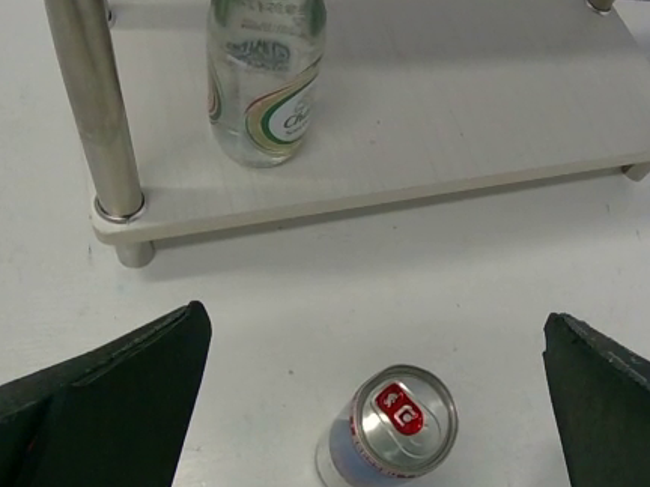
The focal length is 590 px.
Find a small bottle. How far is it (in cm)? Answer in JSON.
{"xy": [268, 12], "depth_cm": 29.8}
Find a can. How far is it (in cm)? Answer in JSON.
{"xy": [394, 430], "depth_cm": 27.2}
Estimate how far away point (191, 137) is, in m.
0.395
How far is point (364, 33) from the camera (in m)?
0.485
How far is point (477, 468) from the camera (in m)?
0.409
